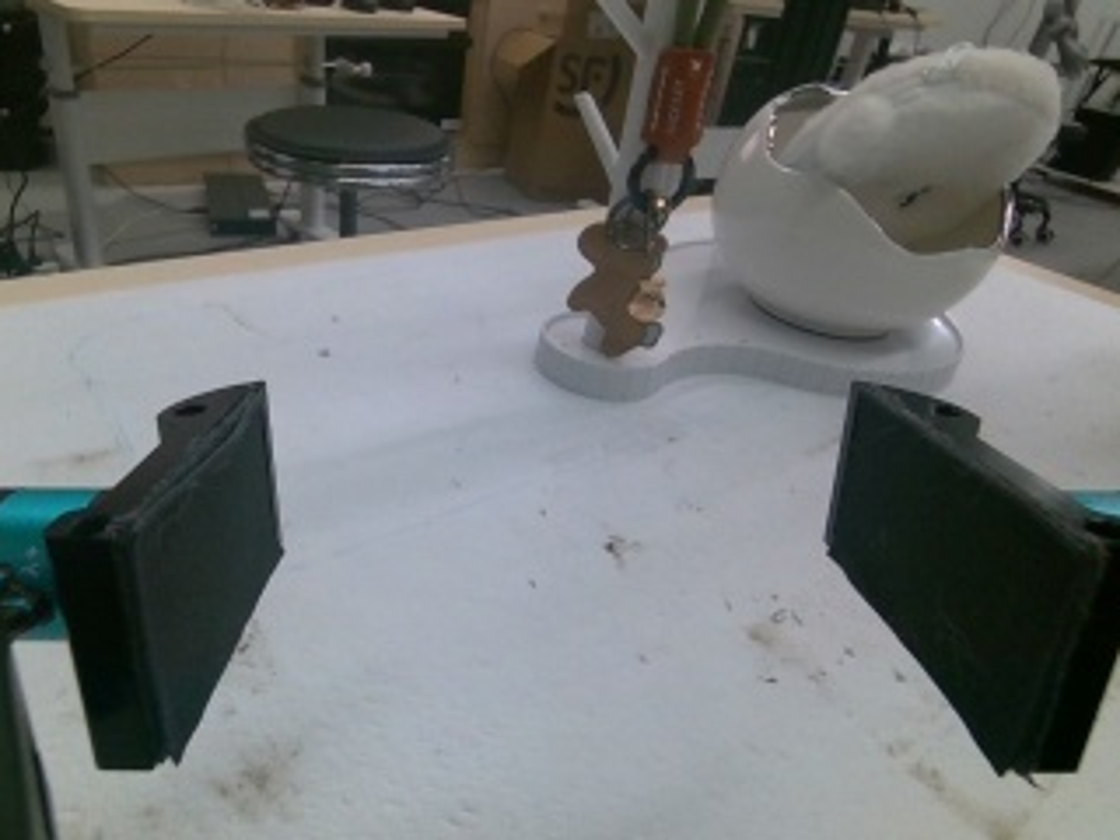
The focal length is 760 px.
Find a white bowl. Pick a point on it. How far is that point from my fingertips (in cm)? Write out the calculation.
Where the fingertips would meet: pixel (551, 470), depth ≈ 11.4 cm
White bowl: pixel (827, 274), depth ≈ 34.5 cm
Forward = object depth - fingertip depth = 34.5 - 11.4 = 23.1 cm
Right of the fingertips ≈ 14.6 cm
Down from the fingertips ≈ -7.4 cm
Distance = sqrt(forward^2 + right^2 + down^2) = sqrt(23.1^2 + 14.6^2 + (-7.4)^2) = 28.3 cm
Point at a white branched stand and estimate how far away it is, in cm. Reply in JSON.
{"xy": [726, 341], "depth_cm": 35.8}
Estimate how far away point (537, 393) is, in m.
0.322
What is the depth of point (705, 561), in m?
0.246
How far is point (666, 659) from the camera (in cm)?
21.0
